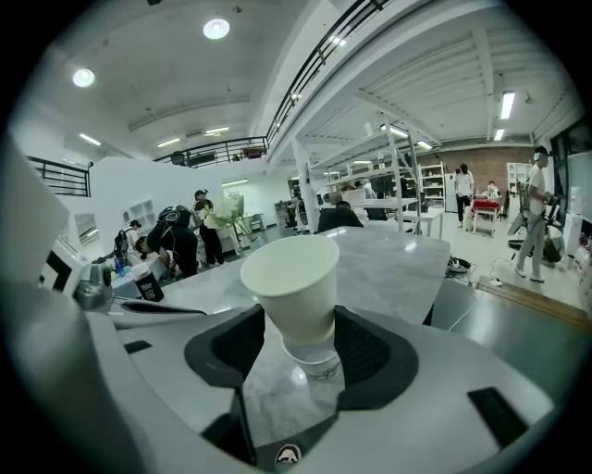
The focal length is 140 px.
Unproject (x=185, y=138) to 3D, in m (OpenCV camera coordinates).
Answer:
(-3.930, -3.446, 3.402)

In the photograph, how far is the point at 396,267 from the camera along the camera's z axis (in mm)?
352

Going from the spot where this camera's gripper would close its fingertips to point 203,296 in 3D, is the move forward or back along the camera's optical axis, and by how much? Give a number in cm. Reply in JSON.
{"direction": "forward", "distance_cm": 28.9}

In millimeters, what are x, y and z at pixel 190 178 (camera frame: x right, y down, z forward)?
(-2516, -1382, 2592)

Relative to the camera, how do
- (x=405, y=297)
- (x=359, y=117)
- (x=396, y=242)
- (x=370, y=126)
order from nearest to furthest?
(x=405, y=297) → (x=396, y=242) → (x=370, y=126) → (x=359, y=117)

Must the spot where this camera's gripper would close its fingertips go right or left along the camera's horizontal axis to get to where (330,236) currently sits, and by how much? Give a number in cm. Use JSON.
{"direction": "right", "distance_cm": 17.7}

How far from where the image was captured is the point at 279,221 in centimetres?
551.3

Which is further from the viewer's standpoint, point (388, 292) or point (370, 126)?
point (370, 126)

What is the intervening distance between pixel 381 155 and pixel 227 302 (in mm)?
2024

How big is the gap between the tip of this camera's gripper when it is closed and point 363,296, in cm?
24.4

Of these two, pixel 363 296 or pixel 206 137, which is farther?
pixel 206 137

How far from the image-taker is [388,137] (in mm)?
1190

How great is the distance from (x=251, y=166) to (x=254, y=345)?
17.535 feet

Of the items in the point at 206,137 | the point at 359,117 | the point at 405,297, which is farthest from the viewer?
the point at 206,137

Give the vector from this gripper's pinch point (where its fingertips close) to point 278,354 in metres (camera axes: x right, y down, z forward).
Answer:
(-0.027, 0.139, 0.086)

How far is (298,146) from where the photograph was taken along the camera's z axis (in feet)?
9.36

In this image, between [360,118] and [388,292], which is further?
[360,118]

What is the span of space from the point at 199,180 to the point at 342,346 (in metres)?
3.90

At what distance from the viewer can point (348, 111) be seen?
7.180ft

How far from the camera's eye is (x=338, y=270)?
1.354 ft

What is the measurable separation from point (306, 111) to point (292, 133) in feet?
2.44

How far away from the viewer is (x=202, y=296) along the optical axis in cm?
39.5

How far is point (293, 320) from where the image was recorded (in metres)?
0.08

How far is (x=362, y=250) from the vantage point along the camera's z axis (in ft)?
1.66

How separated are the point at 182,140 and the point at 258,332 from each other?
6.22 metres

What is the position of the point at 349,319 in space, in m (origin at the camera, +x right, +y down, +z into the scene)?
(0.029, 0.047, 0.072)

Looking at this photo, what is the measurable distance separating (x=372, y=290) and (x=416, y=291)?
0.337ft
